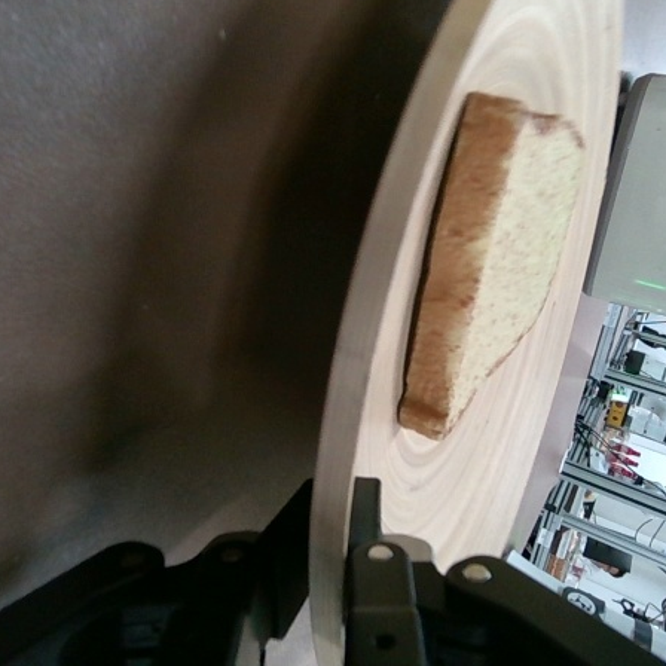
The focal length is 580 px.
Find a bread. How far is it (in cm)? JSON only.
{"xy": [512, 182], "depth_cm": 14.5}
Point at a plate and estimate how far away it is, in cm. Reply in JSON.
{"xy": [532, 26], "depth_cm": 18.3}
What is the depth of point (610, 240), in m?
0.625
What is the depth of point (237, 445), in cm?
15.5
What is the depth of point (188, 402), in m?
0.133
